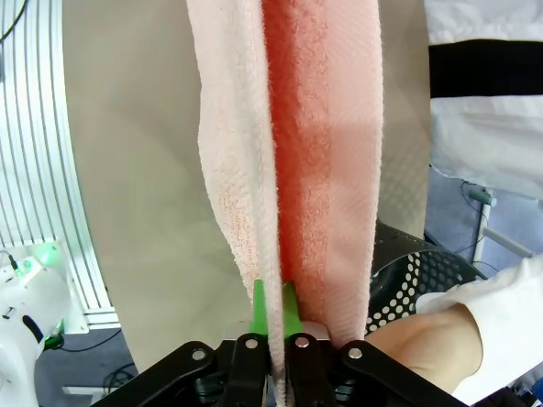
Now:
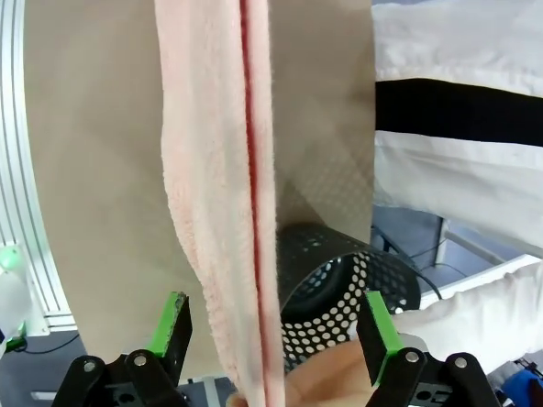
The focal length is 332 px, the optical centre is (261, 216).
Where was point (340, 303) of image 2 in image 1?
[393, 302]
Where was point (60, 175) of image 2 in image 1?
[107, 169]
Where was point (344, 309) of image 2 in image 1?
[396, 308]
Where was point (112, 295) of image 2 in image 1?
[159, 293]
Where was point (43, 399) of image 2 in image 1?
[75, 393]
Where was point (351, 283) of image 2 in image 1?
[404, 282]
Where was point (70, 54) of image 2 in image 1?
[115, 43]
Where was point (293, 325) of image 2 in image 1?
hidden
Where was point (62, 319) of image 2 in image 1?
[103, 317]
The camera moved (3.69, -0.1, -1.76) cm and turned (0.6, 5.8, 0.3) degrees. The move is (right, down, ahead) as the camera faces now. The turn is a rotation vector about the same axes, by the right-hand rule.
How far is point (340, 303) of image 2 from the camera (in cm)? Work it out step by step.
Match in image 1: (393, 302)
Lens distortion: too large to triangulate
Depth ≈ 62.5 cm
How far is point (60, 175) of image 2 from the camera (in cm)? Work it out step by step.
Match in image 1: (107, 169)
Lens distortion: too large to triangulate
Depth ≈ 45.5 cm
